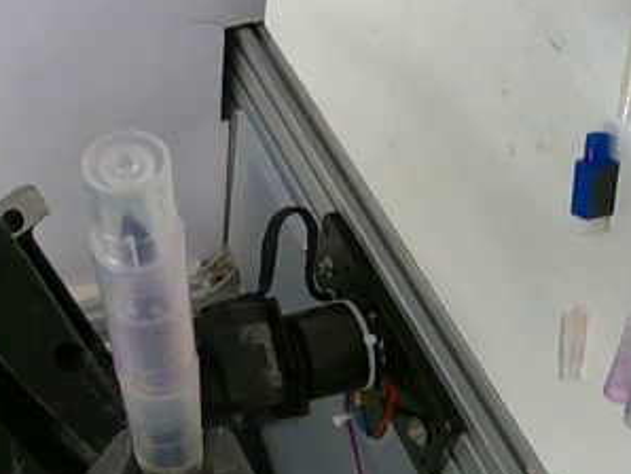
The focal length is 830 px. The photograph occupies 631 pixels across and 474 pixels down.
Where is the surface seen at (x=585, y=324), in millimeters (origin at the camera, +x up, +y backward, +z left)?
(-40, -383, -119)

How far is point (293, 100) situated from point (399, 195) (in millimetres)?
189

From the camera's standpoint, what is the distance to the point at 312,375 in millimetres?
533

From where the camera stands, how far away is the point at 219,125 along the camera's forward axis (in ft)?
2.676

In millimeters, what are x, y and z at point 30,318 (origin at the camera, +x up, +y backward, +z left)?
(-19, -190, 67)

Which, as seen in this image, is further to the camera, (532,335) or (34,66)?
(34,66)

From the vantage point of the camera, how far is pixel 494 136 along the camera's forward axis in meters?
0.426

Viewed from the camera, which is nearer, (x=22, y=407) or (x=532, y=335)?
(x=22, y=407)

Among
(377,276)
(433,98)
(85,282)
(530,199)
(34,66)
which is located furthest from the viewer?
(85,282)

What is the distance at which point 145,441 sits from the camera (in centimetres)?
12.0

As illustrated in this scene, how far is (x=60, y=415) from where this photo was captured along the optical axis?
0.609ft

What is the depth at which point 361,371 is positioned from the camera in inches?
21.58

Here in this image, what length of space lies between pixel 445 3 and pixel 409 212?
126 millimetres

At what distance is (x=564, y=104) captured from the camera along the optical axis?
14.79 inches

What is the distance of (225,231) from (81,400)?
0.731 metres

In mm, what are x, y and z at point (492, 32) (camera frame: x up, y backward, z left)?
(93, -414, -81)

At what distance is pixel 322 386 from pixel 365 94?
18.8 centimetres

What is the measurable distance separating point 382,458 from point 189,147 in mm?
365

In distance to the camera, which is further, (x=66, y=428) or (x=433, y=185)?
(x=433, y=185)

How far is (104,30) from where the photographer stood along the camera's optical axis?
2.284ft

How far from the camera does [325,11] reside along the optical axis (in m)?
0.581

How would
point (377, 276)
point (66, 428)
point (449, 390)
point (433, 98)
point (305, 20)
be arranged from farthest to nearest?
point (305, 20) > point (377, 276) > point (449, 390) > point (433, 98) > point (66, 428)

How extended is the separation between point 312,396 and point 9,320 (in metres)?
0.371
